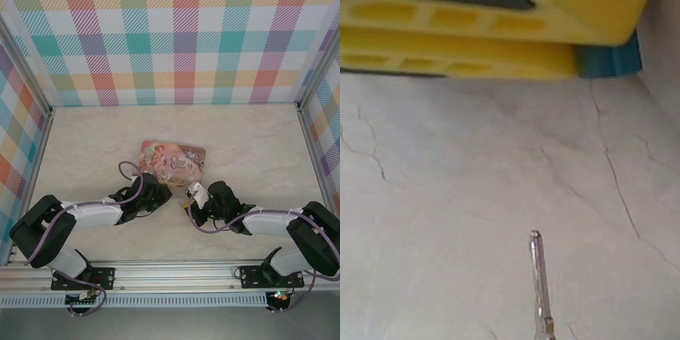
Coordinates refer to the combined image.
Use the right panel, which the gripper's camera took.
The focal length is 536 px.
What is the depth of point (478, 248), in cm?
16.3
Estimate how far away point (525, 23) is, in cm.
9.1
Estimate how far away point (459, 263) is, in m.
0.16
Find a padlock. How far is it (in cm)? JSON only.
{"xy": [609, 60], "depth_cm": 11.6}
